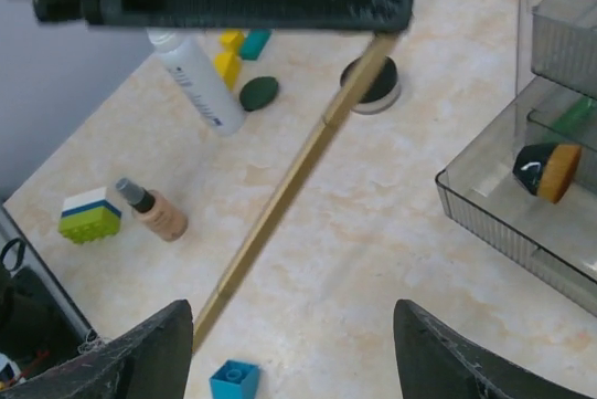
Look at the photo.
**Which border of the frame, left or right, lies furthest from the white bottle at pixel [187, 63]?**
Right.

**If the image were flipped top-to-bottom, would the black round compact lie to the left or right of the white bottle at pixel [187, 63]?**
Right.

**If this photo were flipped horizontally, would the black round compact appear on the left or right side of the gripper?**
Left.

